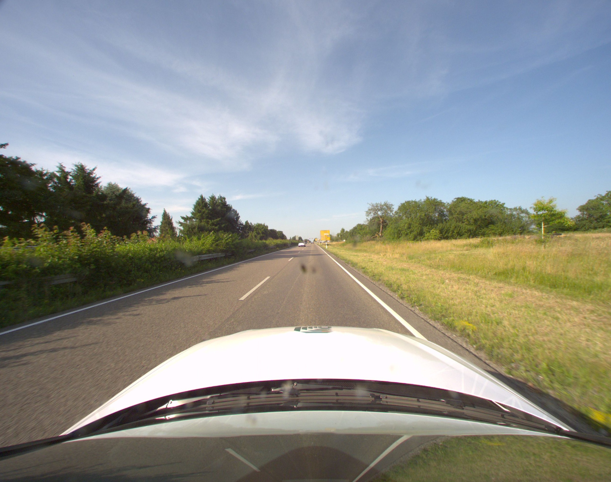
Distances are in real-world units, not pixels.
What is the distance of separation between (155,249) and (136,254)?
54.4 inches

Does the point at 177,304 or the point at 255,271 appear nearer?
the point at 177,304

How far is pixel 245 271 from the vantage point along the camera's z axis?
11.8 m

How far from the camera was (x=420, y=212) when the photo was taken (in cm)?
3931

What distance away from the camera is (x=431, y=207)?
131 feet

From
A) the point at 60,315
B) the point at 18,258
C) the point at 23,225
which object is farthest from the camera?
the point at 23,225

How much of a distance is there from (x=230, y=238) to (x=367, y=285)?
1440 centimetres

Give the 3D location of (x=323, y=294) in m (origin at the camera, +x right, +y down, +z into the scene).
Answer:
(0.38, 1.56, 6.54)

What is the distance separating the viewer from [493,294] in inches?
250

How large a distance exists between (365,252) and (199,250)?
2004cm

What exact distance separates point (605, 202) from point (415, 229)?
7605cm

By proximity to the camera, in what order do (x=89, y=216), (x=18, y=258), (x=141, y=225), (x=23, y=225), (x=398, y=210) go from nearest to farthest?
1. (x=18, y=258)
2. (x=23, y=225)
3. (x=89, y=216)
4. (x=141, y=225)
5. (x=398, y=210)

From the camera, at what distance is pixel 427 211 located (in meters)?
40.3

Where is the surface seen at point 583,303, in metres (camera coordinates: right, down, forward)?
(6.15, 1.41, 5.14)

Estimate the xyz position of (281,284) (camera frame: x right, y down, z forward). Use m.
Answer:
(-1.01, 1.57, 8.02)

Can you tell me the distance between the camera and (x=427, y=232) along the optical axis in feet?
132

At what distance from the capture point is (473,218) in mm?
44750

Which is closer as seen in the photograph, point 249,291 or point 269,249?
point 249,291

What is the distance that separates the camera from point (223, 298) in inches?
246

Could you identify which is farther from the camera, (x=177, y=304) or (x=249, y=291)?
(x=249, y=291)

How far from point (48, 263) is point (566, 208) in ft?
86.2

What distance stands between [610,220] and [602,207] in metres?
3.92

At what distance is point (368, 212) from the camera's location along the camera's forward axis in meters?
60.6
